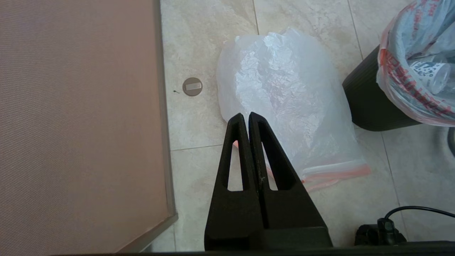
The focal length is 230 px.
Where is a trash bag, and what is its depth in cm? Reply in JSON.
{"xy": [278, 81], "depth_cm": 53.9}
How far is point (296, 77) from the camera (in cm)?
54.6
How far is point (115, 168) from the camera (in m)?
0.369
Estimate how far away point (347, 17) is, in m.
0.767
